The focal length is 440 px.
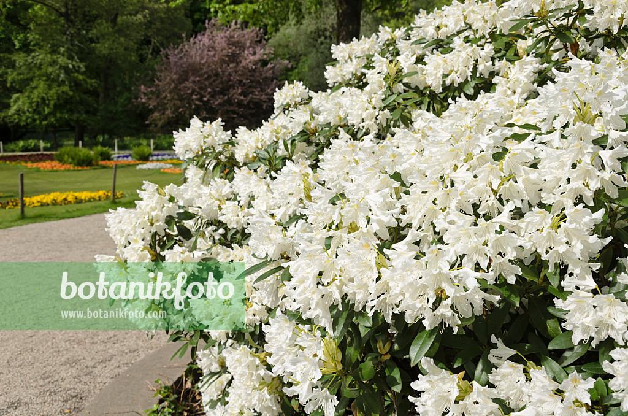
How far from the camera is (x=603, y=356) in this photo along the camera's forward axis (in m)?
1.10

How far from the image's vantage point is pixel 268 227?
5.33 feet

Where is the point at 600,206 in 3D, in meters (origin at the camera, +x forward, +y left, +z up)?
(1.24, -0.81, 0.00)

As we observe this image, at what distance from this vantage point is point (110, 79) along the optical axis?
94.2ft

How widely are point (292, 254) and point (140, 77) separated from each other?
28954 millimetres

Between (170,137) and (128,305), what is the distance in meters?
26.8

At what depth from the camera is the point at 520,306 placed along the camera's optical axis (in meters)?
1.42

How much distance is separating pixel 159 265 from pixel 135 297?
208mm

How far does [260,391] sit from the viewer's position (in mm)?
1854

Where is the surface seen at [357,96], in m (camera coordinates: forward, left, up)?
(2.33, -0.23, 0.59)

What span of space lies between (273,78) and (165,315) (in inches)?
677

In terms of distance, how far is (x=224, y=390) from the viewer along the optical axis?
93.6 inches

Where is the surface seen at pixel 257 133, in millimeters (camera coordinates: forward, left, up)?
(2668, 346, 454)

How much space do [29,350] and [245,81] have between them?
47.1 ft

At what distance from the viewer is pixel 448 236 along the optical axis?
116 centimetres

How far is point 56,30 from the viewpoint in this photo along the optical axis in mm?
23938

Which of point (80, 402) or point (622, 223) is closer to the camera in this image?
point (622, 223)

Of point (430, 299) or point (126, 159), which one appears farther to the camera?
point (126, 159)

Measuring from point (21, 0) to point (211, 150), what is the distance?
20.2 metres

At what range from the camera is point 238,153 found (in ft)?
8.78

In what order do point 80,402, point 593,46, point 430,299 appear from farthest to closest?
point 80,402
point 593,46
point 430,299

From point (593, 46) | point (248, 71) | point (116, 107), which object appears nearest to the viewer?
point (593, 46)

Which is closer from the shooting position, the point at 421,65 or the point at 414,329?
the point at 414,329
